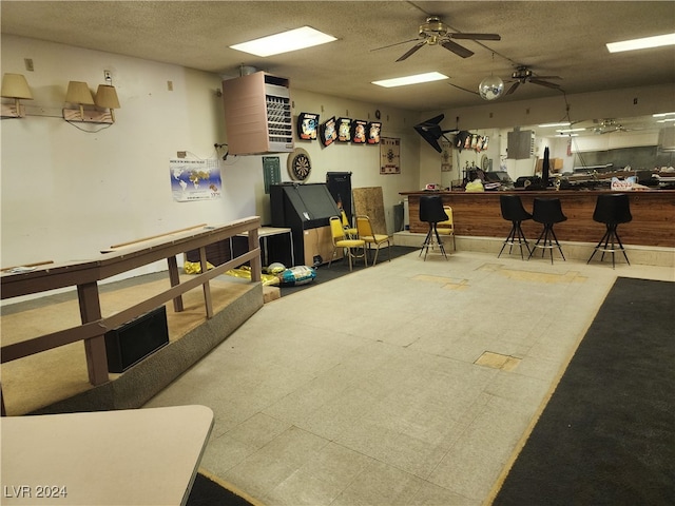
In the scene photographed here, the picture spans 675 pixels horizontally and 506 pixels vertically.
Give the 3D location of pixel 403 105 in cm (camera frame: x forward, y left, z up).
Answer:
(984, -155, 347)

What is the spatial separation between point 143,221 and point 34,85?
179 cm

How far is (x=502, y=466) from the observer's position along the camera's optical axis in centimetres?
216

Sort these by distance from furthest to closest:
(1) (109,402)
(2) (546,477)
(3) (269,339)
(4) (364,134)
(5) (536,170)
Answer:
(5) (536,170) → (4) (364,134) → (3) (269,339) → (1) (109,402) → (2) (546,477)

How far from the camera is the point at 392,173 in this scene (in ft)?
33.4

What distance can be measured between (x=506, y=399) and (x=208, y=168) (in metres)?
4.93

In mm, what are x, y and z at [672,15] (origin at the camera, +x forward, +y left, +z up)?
(4172, -3348, 2378)

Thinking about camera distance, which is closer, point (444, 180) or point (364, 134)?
point (364, 134)

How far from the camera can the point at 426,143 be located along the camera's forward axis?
1112cm

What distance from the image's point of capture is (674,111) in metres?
7.87

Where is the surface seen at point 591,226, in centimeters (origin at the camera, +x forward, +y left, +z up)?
(686, -417, 44)

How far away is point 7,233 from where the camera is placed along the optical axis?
411 cm

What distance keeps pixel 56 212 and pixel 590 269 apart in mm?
7027

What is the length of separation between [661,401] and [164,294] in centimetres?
342

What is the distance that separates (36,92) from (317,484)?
4604mm

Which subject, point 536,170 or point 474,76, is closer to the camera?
point 474,76

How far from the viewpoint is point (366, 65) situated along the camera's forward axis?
5871 mm

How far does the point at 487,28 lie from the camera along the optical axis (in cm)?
446

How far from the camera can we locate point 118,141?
16.2 feet

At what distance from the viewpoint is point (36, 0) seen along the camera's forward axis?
10.9 ft

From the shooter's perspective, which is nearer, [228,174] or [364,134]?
[228,174]

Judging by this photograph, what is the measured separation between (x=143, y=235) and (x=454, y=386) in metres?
4.21

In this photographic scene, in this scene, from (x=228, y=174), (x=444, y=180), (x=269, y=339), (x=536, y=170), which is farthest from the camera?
(x=536, y=170)
